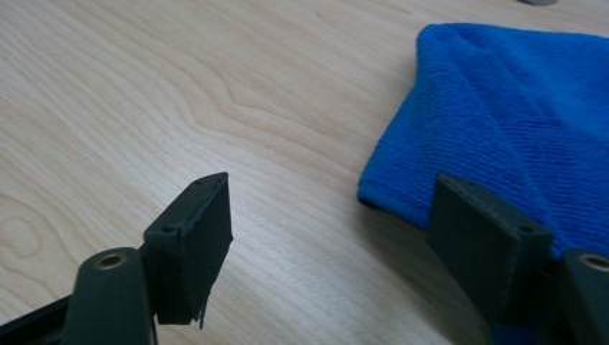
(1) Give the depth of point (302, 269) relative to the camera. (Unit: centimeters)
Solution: approx. 13.3cm
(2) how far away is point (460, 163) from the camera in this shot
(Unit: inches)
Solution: approx. 4.3in
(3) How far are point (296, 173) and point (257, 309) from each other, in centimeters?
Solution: approx. 6.7cm
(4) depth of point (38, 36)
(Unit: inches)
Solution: approx. 8.5in
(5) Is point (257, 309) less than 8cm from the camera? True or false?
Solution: false
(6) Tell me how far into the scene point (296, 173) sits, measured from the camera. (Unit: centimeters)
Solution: approx. 16.0cm
